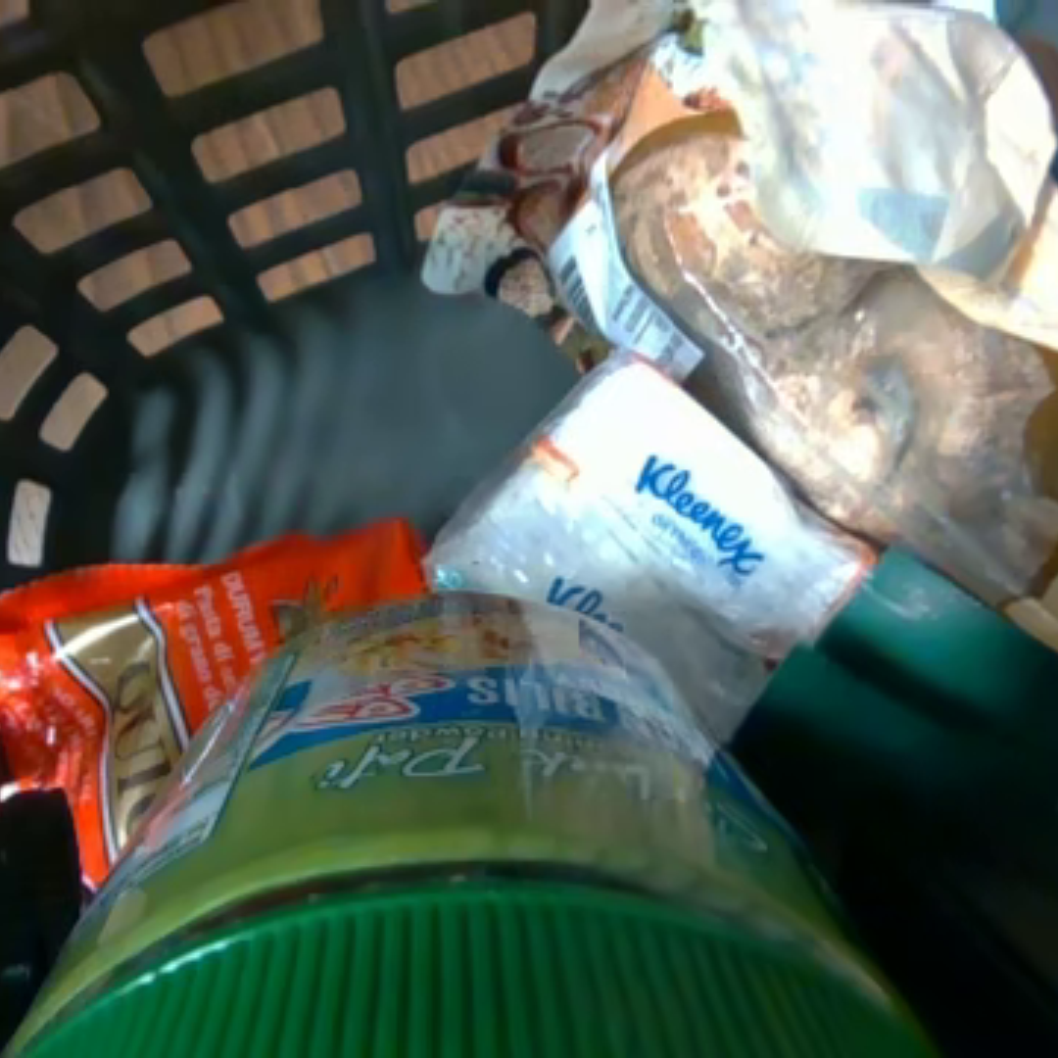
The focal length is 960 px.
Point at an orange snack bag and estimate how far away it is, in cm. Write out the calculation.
Pixel: (89, 692)
Edge pixels: (8, 765), (319, 542)
Apparent span = sqrt((319 - 8)^2 + (765 - 542)^2) = 383 px
True span: about 6.3 cm
Depth = focal length * true span / apparent span = 960 * 6.3 / 383 = 15.8 cm
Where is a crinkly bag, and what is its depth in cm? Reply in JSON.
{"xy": [868, 295], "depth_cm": 14.1}
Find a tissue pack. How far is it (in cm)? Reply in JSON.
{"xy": [656, 553], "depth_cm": 14.2}
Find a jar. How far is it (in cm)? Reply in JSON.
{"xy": [430, 747], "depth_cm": 7.6}
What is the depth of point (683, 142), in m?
0.133
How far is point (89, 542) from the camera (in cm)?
20.3
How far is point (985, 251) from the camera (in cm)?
12.4
